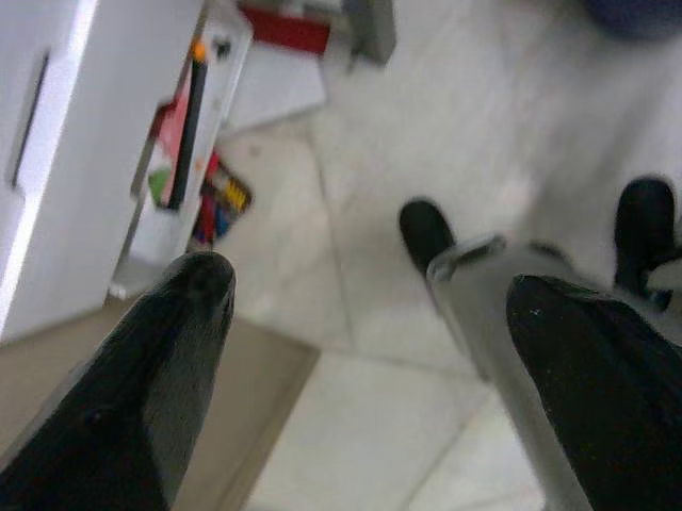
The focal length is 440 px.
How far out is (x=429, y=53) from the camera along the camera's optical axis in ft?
1.983

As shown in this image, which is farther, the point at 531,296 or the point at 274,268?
the point at 274,268

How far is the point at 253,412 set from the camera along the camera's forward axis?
0.464 metres

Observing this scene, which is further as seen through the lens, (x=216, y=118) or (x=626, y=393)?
(x=216, y=118)

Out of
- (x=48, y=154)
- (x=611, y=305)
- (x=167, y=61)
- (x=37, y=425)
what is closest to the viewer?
(x=37, y=425)

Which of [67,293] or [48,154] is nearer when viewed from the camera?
[48,154]

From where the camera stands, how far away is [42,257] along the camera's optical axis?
38.4cm

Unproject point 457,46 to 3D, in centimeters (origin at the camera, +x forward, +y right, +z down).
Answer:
(59.7, 15.8, -29.2)

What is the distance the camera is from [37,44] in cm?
30.1

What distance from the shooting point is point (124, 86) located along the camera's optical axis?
377 mm

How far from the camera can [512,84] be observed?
0.593 metres

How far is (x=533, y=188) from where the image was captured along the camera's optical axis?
612 millimetres

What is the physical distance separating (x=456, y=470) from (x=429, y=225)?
0.400 meters

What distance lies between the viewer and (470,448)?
2.239 ft

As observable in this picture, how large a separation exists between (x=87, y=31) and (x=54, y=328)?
28.3cm

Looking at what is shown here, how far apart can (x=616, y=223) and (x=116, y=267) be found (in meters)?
0.656

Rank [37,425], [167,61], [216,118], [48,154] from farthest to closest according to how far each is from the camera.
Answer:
1. [216,118]
2. [167,61]
3. [48,154]
4. [37,425]

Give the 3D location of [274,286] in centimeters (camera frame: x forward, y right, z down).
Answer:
(71.1, -11.3, 5.0)

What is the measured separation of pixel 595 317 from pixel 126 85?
0.417 m

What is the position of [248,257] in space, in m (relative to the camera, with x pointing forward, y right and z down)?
(0.710, -0.155, 0.001)

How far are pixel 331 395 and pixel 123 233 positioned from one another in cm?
41.3

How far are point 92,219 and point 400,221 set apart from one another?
0.392 metres

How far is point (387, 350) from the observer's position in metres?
0.687
